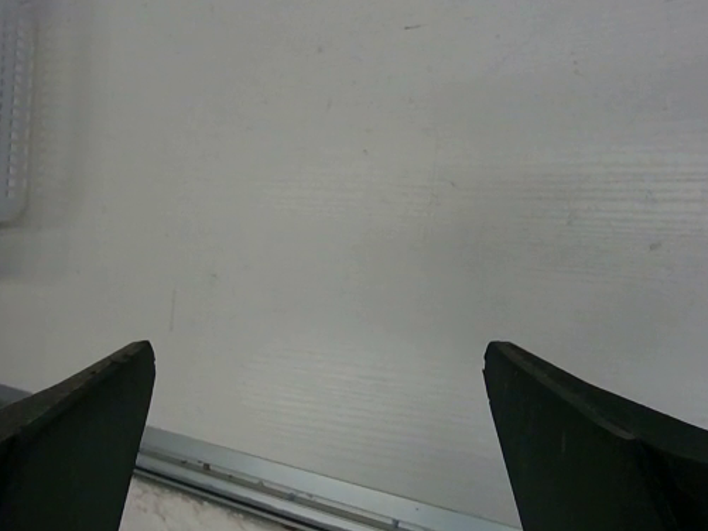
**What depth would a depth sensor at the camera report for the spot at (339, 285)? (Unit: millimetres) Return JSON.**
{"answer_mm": 341}

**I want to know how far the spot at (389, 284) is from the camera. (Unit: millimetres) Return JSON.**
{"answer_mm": 326}

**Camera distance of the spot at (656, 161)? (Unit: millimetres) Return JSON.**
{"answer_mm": 271}

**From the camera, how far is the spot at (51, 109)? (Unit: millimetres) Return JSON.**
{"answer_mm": 480}

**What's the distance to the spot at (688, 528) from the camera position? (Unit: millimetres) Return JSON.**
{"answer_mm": 69}

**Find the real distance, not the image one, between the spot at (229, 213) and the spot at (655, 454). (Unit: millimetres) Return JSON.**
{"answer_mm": 336}

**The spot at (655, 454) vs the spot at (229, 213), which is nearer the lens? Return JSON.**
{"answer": "spot at (655, 454)"}

